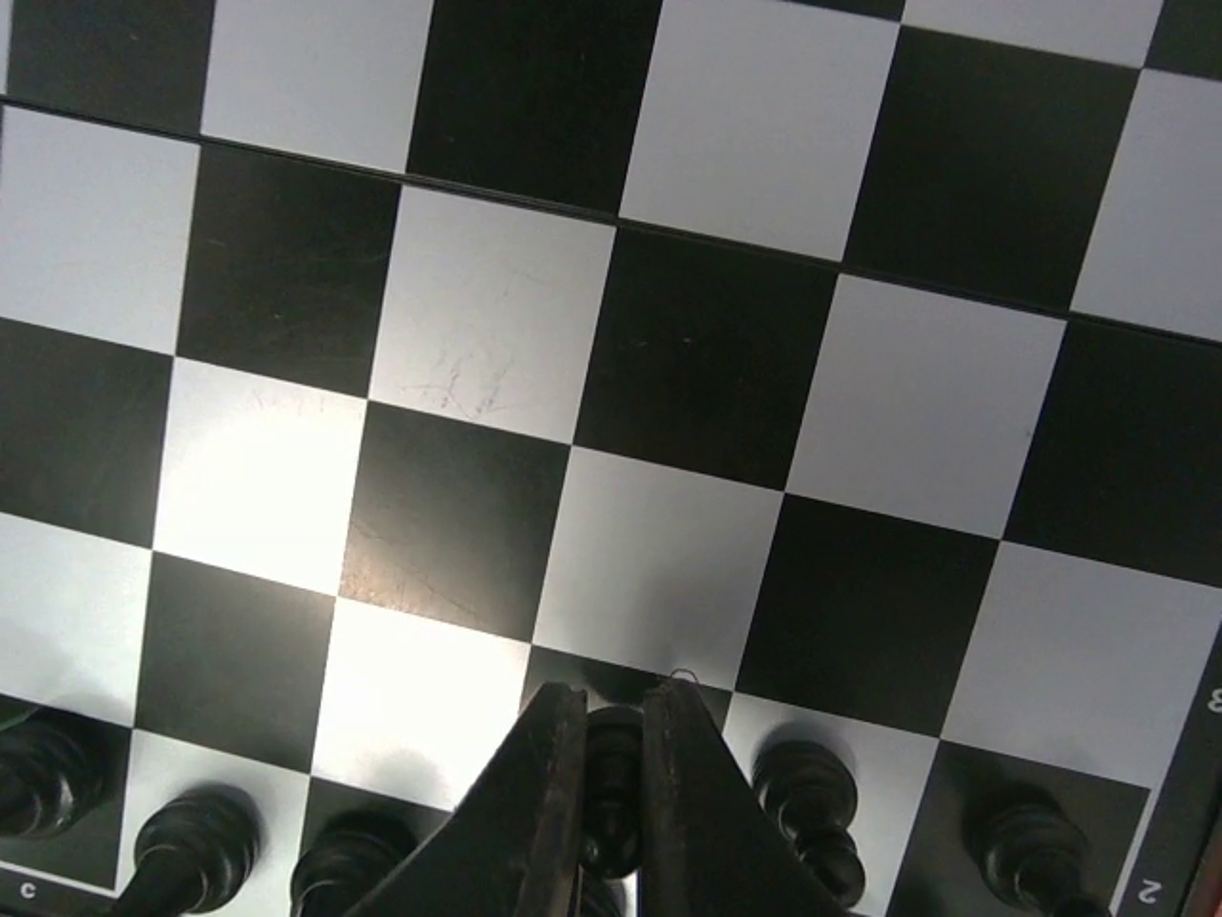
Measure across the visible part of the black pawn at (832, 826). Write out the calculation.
Actual span ≈ 2.2 cm
Edges: (774, 746), (864, 870)
Apparent span = √((864 - 774)² + (870 - 746)²) = 153 px
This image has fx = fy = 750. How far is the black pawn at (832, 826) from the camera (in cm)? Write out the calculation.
Depth = focal length · actual span / apparent span = 750 · 2.2 / 153 = 10.8 cm
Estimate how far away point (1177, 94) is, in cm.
9.6
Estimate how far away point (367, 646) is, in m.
0.12
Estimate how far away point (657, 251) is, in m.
0.10
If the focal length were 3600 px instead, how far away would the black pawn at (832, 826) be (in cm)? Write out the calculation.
Depth = focal length · actual span / apparent span = 3600 · 2.2 / 153 = 51.8 cm
